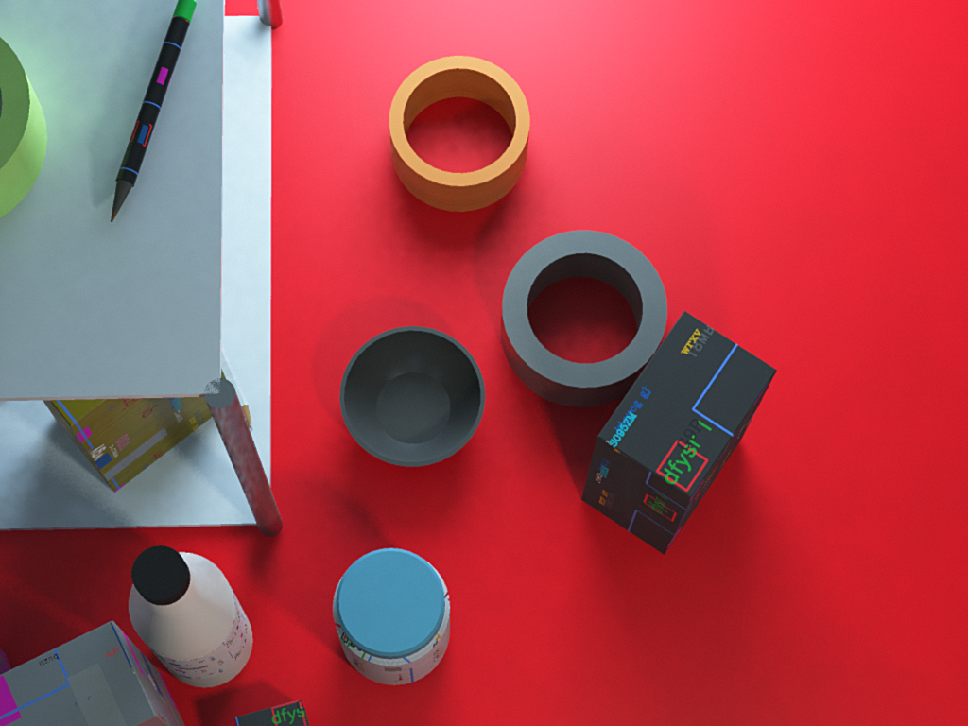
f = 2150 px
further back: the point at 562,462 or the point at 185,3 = the point at 562,462
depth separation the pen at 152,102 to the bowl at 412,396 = 0.29 metres
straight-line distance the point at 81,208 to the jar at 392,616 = 0.32 metres
